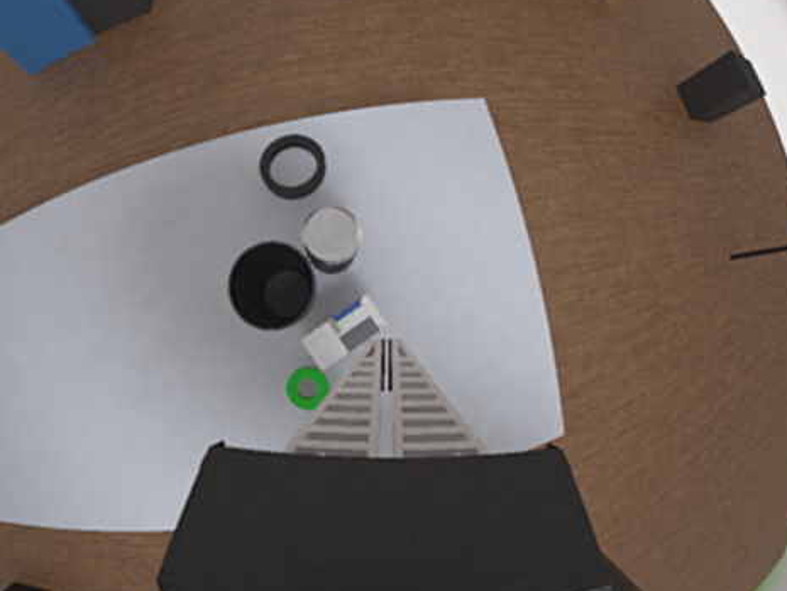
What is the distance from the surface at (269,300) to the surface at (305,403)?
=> Roughly 16.0 cm
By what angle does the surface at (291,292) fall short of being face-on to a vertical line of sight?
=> Roughly 0°
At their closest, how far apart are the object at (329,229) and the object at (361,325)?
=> Roughly 4.8 cm
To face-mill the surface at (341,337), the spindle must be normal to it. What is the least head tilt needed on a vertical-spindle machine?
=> Roughly 0°
